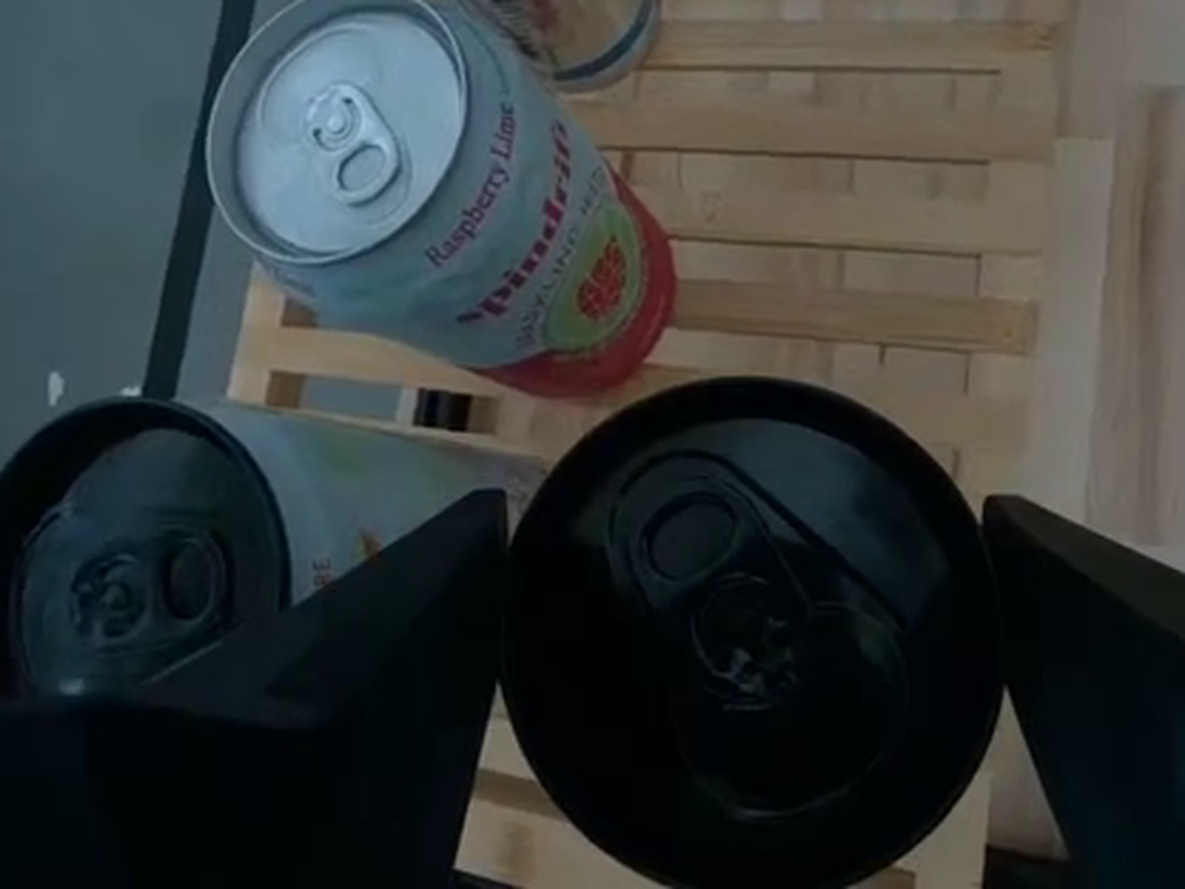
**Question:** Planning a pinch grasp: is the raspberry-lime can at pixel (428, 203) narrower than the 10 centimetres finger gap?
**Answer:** Yes

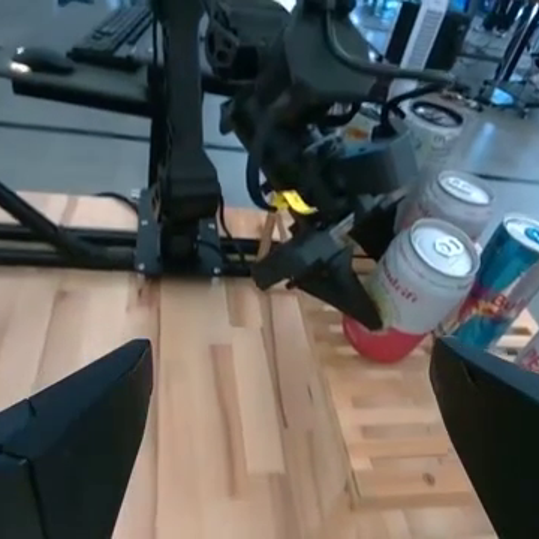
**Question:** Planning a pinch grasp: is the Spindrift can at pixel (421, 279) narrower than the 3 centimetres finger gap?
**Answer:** No

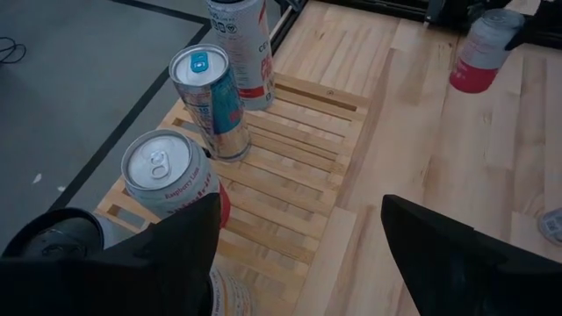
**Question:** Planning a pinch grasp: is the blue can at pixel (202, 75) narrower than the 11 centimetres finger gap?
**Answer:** Yes

